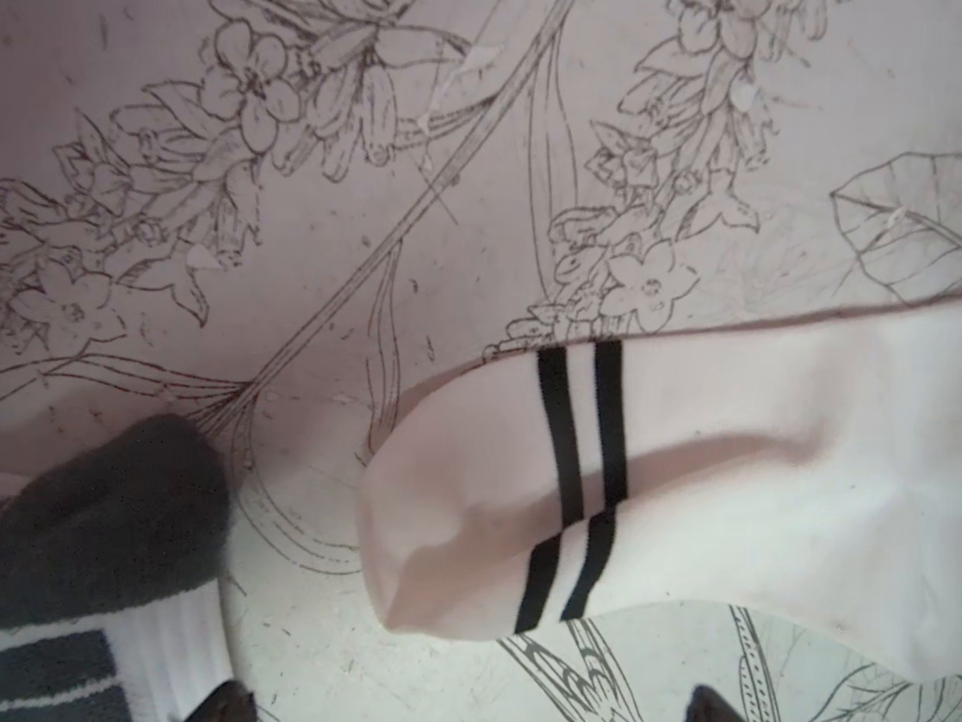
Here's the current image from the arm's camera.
how much to nudge the hand left or right for the striped sock @ (834, 473)
In meters, please. Tell me briefly.
Answer: Around 0.094 m to the right.
Where along the depth axis is the striped sock @ (834, 473), counting from the camera in meters? Tell me briefly.
Answer: It's roughly 0.148 m from the lens.
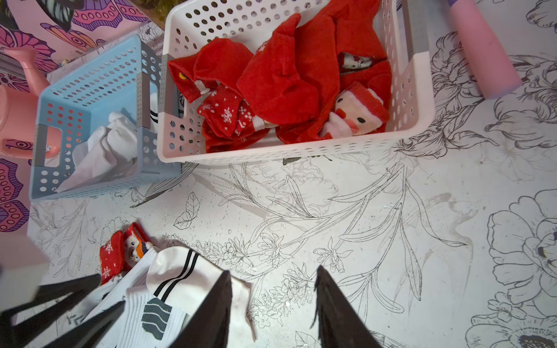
how much to nudge the hand left or right for the white basket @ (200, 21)
In meters, please. Tell me briefly.
Answer: Around 0.110 m to the left.
Where along the depth axis is the red snowflaked sock @ (281, 97), counting from the camera in meters? Tell me briefly.
Answer: It's roughly 0.202 m from the lens.
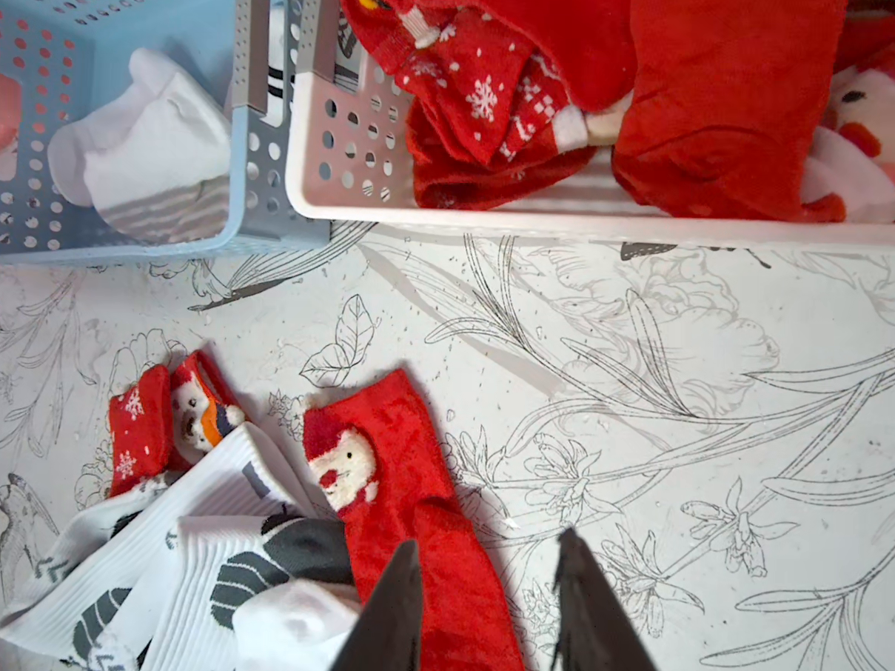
how much to nudge the hand left or right for the red Santa-face sock @ (370, 440)
In meters, please. Tell me briefly.
Answer: Around 0.073 m to the left.
Where along the depth axis is the red Santa-face sock @ (370, 440), counting from the camera in meters? Tell me briefly.
Answer: It's roughly 0.303 m from the lens.
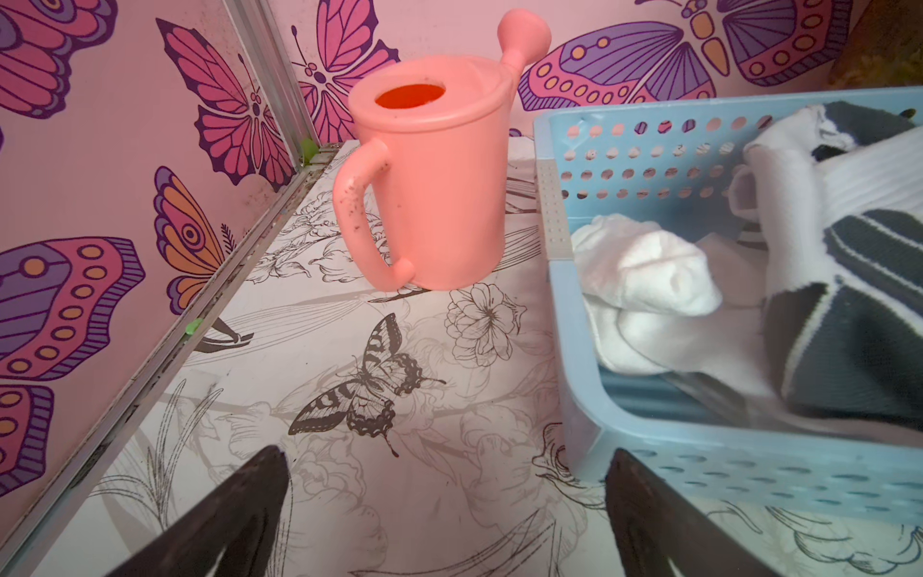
how much to nudge the hand left or right for the blue basket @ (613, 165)
In meters, please. Tell me briefly.
Answer: Around 0.122 m to the right.
Where along the depth axis is the blue basket, counting from the camera in meters? Tell me briefly.
Answer: It's roughly 0.234 m from the lens.
